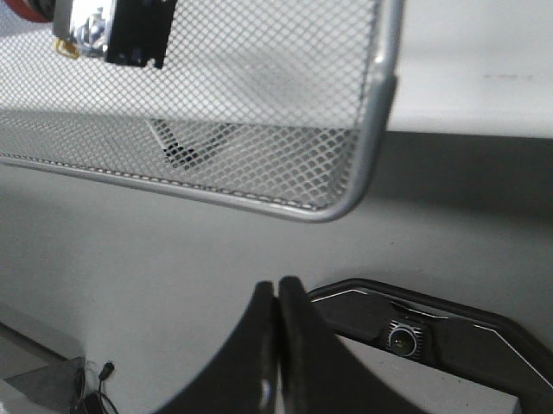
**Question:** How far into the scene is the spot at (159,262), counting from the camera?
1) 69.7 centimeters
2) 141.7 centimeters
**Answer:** 2

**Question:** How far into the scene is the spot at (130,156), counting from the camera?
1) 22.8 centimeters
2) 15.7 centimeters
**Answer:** 1

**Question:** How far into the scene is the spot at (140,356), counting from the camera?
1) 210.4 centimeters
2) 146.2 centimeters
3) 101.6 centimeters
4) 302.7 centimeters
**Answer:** 2

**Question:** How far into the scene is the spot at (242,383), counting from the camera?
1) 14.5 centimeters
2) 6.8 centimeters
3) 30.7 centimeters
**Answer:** 2

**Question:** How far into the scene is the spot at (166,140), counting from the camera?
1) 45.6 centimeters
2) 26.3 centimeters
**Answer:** 2

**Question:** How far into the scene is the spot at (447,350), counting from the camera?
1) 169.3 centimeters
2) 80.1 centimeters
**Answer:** 2

